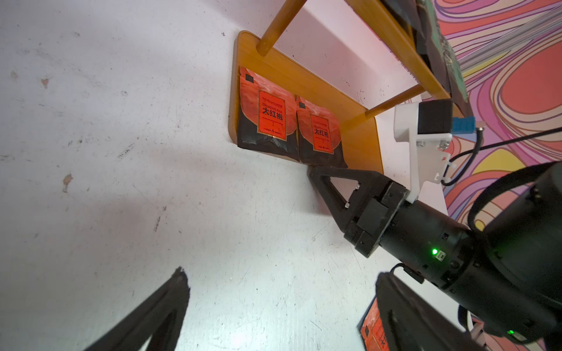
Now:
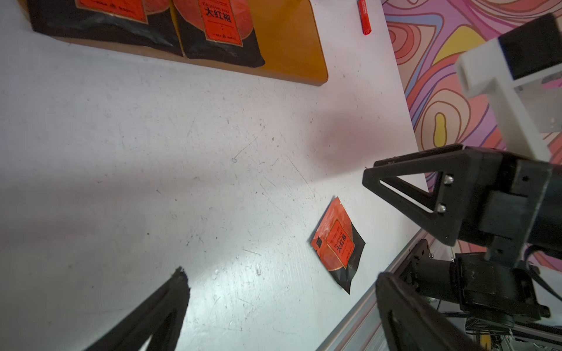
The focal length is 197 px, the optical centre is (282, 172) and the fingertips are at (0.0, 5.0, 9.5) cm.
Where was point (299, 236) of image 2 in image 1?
[351, 320]
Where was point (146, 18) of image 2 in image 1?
[286, 137]
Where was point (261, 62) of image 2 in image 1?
[344, 165]
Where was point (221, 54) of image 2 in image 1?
[320, 159]
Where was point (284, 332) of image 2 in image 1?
out of view
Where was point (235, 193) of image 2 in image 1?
[311, 267]
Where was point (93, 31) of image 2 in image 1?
[260, 145]
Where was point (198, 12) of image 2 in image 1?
[311, 131]
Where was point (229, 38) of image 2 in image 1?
[326, 148]
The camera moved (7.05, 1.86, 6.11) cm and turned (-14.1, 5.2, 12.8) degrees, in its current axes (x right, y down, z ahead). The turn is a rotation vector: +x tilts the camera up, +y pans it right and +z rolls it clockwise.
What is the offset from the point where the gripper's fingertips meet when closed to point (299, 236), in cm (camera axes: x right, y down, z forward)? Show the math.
In image 1: (351, 320)
Lens distortion: small
With the camera's turn undone = (351, 320) rotated by (14.1, -5.2, -12.8) degrees = (346, 239)
Shift in x = 346 - 299 = 47 px
Pixels from centre = 346 - 282 = 64 px
Depth = (focal length * move right - pixels from centre * move ahead) / shift = (197 * 7.05 - 64 * 6.11) / 47 = (1388.85 - 391.04) / 47 = 997.81 / 47 = 21.2 cm
Right of the camera ~ 1.9 cm
Down from the camera ~ 6.5 cm
From the fingertips = (right, down, depth) - fingertips = (1.9, 6.5, 21.2) - (0.0, 5.0, 9.5) = (1.9, 1.5, 11.7) cm
Between the fingers? no
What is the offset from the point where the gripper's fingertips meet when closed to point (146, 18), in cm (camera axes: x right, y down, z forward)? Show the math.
In image 1: (286, 137)
Lens distortion: small
With the camera's turn undone = (286, 137) rotated by (14.1, -5.2, -12.8) degrees = (254, 86)
Shift in x = 254 - 146 = 108 px
Pixels from centre = 254 - 282 = -28 px
Depth = (focal length * move right - pixels from centre * move ahead) / shift = (197 * 7.05 - (-28) * 6.11) / 108 = (1388.85 - (-171.08)) / 108 = 1559.93 / 108 = 14.4 cm
Right of the camera ~ -10.0 cm
Down from the camera ~ -10.6 cm
From the fingertips = (right, down, depth) - fingertips = (-10.0, -10.6, 14.4) - (0.0, 5.0, 9.5) = (-10.0, -15.6, 4.9) cm
Between the fingers? no
